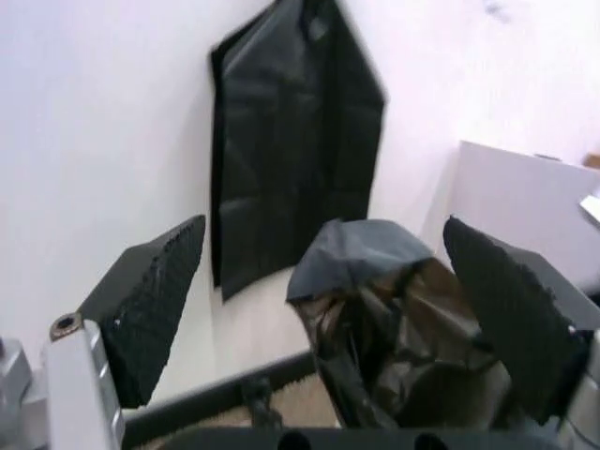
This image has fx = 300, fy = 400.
Which is nearer in depth, the spot at column 296, row 145 or the spot at column 382, row 204?
The spot at column 296, row 145.
Which is nearer in depth, the spot at column 205, row 295 or the spot at column 147, row 177?
The spot at column 147, row 177.
What's the camera depth reading for the spot at column 171, row 87?
15.4 inches.
Depth of the spot at column 95, row 161 from the viewer?
14.4 inches.
how far away is the spot at column 175, row 39 from the camera in this shot
15.0 inches.
If you stretched a string from the spot at column 171, row 87 straight to the spot at column 296, row 145, how long would it be?
7.4 inches.
